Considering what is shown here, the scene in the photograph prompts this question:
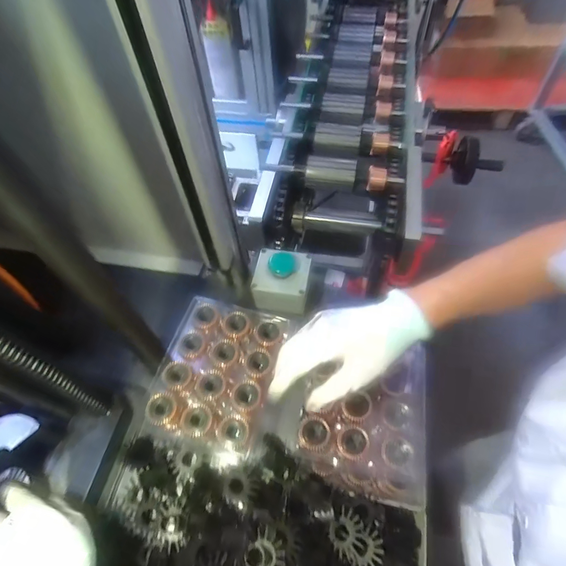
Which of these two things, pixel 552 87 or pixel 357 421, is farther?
pixel 552 87

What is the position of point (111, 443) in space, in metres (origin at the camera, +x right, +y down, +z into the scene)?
(-0.217, 0.203, 0.474)

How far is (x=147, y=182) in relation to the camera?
0.501m

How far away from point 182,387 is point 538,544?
0.383m

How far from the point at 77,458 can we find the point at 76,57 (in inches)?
17.43

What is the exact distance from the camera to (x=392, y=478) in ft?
1.504

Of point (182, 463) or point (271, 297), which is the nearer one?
point (182, 463)

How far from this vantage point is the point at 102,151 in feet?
1.544

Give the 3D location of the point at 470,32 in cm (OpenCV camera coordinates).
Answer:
(91.9, -122.7, 183.9)

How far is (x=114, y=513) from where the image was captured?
0.436 meters

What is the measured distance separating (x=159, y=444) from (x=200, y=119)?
391mm

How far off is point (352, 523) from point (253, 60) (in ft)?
2.911

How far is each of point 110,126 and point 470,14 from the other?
195.5 centimetres

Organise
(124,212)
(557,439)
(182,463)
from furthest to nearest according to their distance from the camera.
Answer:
(124,212) → (182,463) → (557,439)

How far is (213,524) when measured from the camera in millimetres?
392

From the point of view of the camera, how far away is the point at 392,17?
0.873 m

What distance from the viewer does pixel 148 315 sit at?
25.64 inches

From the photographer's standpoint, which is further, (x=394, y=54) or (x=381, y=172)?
(x=394, y=54)

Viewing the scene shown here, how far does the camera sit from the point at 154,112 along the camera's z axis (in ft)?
1.082

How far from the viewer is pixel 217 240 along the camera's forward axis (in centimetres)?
47.6

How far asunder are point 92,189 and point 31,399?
0.955ft

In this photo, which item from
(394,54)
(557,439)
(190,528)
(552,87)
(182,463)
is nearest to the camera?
(557,439)

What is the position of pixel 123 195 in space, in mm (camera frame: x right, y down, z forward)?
(-226, -123, 532)
